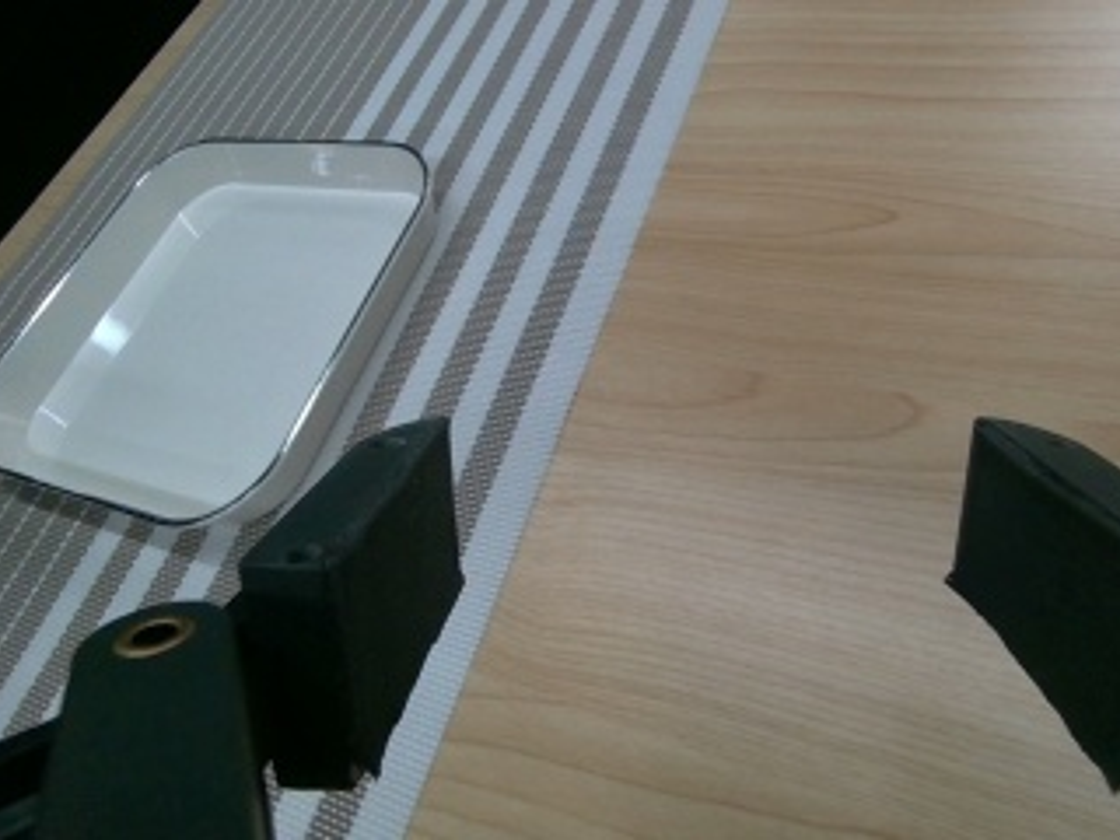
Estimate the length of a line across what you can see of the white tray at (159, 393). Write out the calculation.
Real span: about 15.3 cm
Edge pixels: (103, 502), (296, 144)
Span in the image = sqrt((296 - 103)^2 + (502 - 144)^2) = 407 px
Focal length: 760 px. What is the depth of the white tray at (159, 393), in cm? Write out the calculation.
Distance from the camera = focal length * real span / span in the image = 760 * 15.3 / 407 = 28.6 cm
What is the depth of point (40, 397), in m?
0.28
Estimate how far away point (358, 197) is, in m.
0.29
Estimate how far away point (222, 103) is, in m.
0.36
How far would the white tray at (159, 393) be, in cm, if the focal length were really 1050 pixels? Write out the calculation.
Distance from the camera = focal length * real span / span in the image = 1050 * 15.3 / 407 = 39.5 cm
